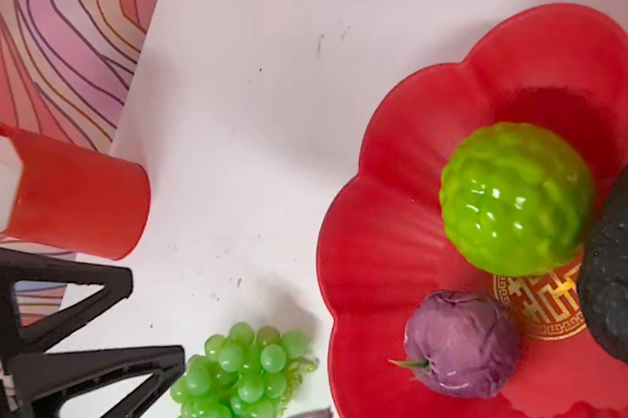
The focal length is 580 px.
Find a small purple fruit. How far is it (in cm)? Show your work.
Position in the image: (463, 341)
Edges: (408, 324), (516, 364)
Apparent size = sqrt((516 - 408)^2 + (364 - 324)^2) = 115 px
True size ≈ 5.8 cm
Depth = focal length * true size / apparent size = 580 * 5.8 / 115 = 29.3 cm
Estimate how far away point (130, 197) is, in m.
0.62
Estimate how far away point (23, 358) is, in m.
0.23
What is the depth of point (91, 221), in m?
0.59
